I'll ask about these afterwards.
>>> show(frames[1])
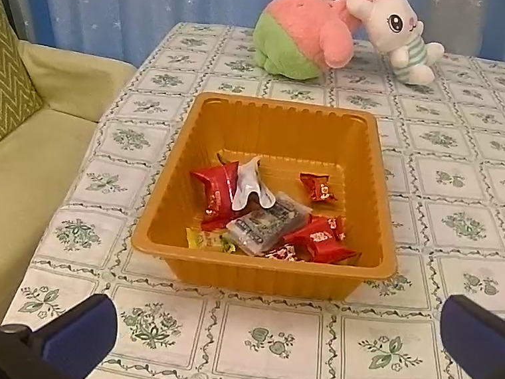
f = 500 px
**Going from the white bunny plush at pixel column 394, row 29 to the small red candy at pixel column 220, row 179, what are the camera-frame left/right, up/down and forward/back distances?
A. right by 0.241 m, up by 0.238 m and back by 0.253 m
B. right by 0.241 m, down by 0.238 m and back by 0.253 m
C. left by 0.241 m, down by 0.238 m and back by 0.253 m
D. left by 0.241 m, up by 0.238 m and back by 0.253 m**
C

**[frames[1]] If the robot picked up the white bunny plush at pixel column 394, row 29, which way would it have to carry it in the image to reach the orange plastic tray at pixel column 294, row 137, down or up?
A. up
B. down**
B

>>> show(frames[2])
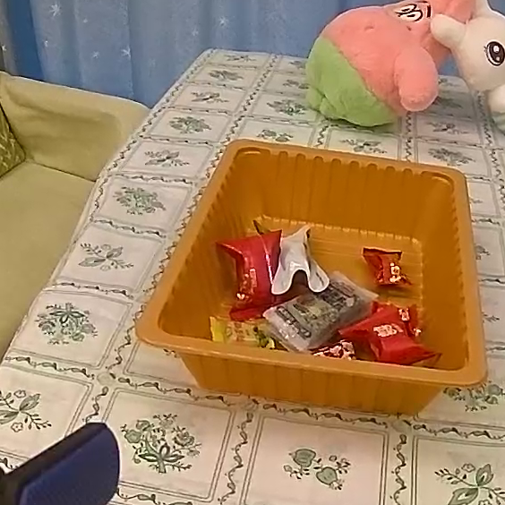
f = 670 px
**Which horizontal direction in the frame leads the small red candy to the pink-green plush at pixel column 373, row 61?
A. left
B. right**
B

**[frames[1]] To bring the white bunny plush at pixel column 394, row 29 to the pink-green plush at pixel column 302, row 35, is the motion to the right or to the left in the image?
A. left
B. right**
A

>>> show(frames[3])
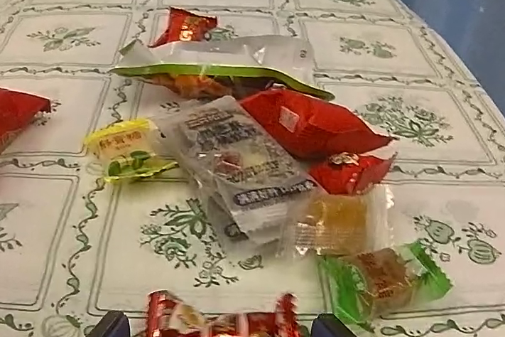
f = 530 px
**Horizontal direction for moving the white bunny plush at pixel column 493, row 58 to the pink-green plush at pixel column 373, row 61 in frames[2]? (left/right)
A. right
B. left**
B

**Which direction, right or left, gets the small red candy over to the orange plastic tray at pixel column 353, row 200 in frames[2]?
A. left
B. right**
B

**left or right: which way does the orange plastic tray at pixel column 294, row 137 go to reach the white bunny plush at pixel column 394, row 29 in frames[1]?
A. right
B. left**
A

